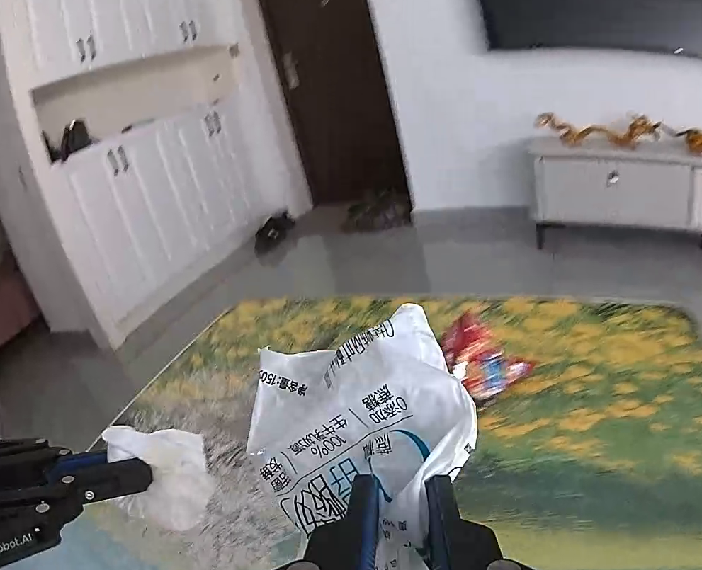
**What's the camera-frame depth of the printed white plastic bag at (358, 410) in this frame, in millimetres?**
around 129 millimetres

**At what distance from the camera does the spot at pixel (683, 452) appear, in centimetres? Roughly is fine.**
around 21 centimetres

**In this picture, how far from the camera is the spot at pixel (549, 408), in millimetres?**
around 288 millimetres

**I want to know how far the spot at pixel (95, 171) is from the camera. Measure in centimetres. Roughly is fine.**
around 176 centimetres

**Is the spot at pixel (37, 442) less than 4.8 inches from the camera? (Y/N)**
N

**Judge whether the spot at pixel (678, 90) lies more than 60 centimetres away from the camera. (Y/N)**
Y

